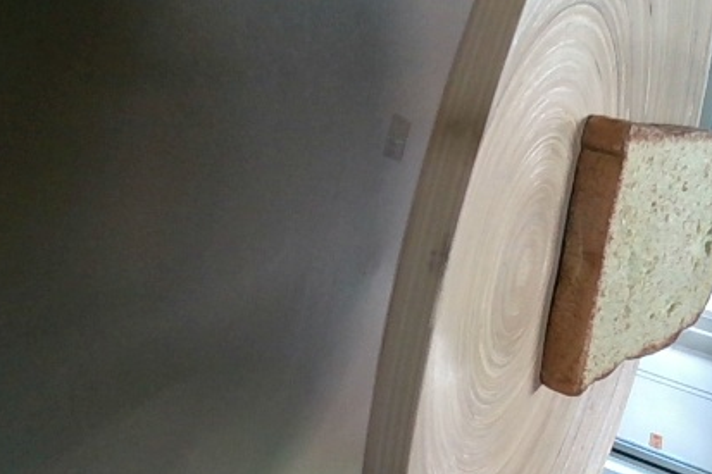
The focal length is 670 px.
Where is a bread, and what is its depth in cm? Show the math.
Position in the image: (654, 188)
Edge pixels: (623, 361), (667, 127)
Apparent span = sqrt((667 - 623)^2 + (361 - 127)^2) = 238 px
True span ≈ 9.3 cm
Distance = focal length * true span / apparent span = 670 * 9.3 / 238 = 26.2 cm
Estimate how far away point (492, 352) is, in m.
0.207
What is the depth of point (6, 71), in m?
0.143
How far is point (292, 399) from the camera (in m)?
0.344
